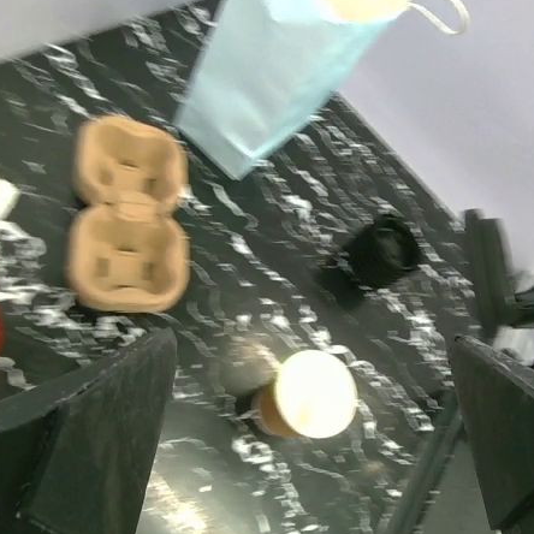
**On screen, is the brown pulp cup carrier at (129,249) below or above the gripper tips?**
above

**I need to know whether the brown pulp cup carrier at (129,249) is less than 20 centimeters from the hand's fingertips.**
no

